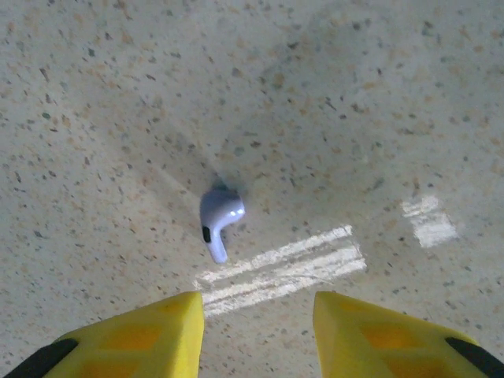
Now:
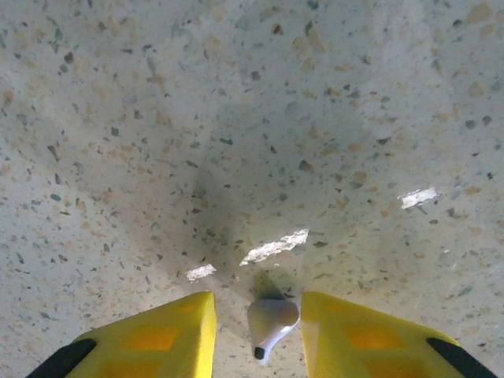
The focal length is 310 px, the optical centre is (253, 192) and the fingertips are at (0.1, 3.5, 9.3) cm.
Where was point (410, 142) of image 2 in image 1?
[313, 45]
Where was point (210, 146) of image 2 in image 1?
[163, 60]
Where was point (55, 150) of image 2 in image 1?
[46, 72]
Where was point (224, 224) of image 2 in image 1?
[178, 130]
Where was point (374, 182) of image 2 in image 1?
[291, 82]
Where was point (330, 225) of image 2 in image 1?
[261, 125]
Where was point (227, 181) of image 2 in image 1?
[178, 90]
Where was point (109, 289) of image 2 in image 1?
[90, 202]
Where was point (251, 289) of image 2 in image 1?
[204, 193]
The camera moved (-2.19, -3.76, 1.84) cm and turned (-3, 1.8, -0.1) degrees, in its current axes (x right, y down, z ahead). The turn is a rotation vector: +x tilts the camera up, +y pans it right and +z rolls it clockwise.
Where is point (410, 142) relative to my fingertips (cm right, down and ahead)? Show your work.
Match in image 1: (313, 45)
Lens distortion: small
Corrected for the turn = (313, 45) rotated by (3, -1.8, 0.1) degrees = (305, 26)
Parallax in y = 26 - 142 = -116 px
Pixels from centre = 26 - 192 = -166 px
Depth = (focal length × move down - pixels from centre × move ahead) / parallax = (310 × (-3.76) - (-166) × 1.84) / (-116) = (-1165.6 - (-305.44)) / (-116) = -860.16 / (-116) = 7.4 cm
Right of the camera = (x - centre x) × depth / focal length = (410 - 253) × 7.4 / 310 = 3.7 cm
Down from the camera = (y - centre y) × depth / focal length = (142 - 192) × 7.4 / 310 = -1.2 cm
From the fingertips = (right, down, depth) - fingertips = (3.7, -1.2, 7.4) - (0.1, 3.5, 9.3) = (3.6, -4.7, -1.9) cm
Between the fingers? no
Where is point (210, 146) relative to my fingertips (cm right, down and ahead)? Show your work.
Match in image 1: (163, 60)
Lens distortion: small
Corrected for the turn = (163, 60) rotated by (3, -1.8, 0.1) degrees = (150, 39)
Parallax in y = 39 - 146 = -107 px
Pixels from centre = 39 - 192 = -153 px
Depth = (focal length × move down - pixels from centre × move ahead) / parallax = (310 × (-3.76) - (-153) × 1.84) / (-107) = (-1165.6 - (-281.52)) / (-107) = -884.08 / (-107) = 8.3 cm
Right of the camera = (x - centre x) × depth / focal length = (210 - 253) × 8.3 / 310 = -1.2 cm
Down from the camera = (y - centre y) × depth / focal length = (146 - 192) × 8.3 / 310 = -1.2 cm
From the fingertips = (right, down, depth) - fingertips = (-1.2, -1.2, 8.3) - (0.1, 3.5, 9.3) = (-1.3, -4.7, -1.0) cm
Between the fingers? no
